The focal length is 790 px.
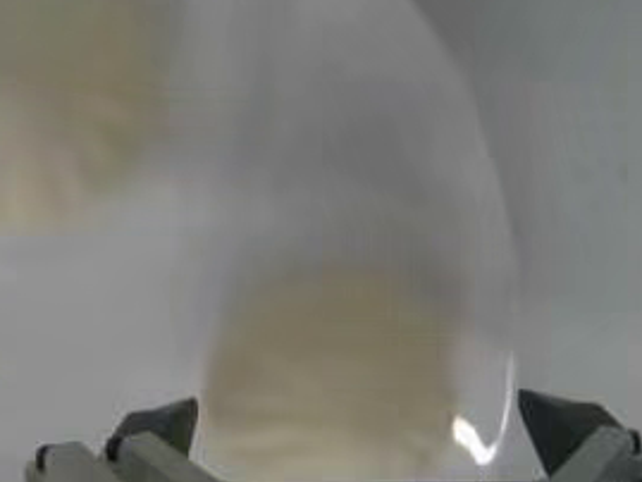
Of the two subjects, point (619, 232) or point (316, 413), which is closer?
point (316, 413)

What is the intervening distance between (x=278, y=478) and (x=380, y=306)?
0.216 ft

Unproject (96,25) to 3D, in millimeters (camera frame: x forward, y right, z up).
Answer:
(223, -64, 61)

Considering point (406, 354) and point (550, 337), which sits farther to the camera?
point (550, 337)

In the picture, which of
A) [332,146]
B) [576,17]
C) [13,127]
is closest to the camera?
[13,127]

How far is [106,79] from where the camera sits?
228mm

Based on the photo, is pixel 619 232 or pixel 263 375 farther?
pixel 619 232

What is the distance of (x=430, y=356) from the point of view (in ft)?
0.87

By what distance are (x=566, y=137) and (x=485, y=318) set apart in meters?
0.07

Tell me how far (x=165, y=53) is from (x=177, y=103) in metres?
0.01

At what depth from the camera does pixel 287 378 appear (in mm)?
257

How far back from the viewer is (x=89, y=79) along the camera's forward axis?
22.6cm

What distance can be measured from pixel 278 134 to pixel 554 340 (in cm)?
13.2

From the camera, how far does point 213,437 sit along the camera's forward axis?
253 mm

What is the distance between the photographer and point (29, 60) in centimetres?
22.1

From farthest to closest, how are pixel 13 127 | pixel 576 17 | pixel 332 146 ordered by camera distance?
pixel 576 17 → pixel 332 146 → pixel 13 127

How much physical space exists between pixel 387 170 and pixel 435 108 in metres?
0.02

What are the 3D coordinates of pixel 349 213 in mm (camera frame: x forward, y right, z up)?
(253, 9, 9)

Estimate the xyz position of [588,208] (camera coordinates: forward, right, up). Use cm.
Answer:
(29.0, 9.9, 1.2)

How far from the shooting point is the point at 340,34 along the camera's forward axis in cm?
23.5

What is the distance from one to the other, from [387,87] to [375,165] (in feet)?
0.08

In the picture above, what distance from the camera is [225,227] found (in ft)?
0.80

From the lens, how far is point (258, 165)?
0.24 metres
